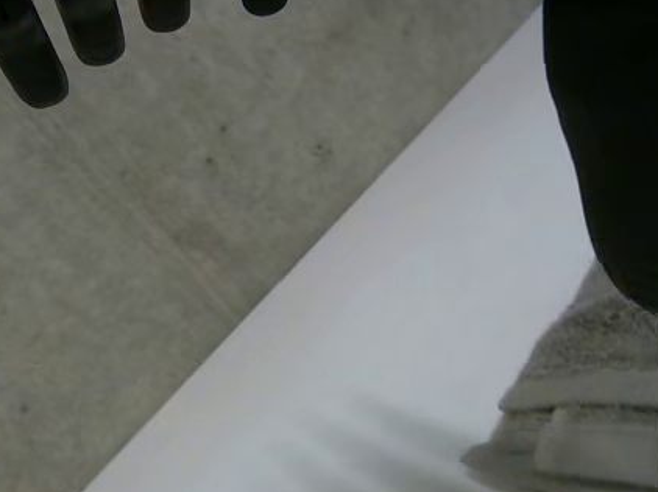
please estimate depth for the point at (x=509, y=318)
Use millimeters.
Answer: The depth is 357 millimeters.
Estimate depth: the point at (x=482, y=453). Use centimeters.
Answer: Depth: 29.0 centimeters.
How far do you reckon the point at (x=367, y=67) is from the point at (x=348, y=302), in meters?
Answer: Around 0.355 meters, point to point.
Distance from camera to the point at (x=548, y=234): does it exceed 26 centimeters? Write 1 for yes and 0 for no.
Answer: 1
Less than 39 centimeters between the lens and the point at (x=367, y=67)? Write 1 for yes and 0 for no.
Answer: 0
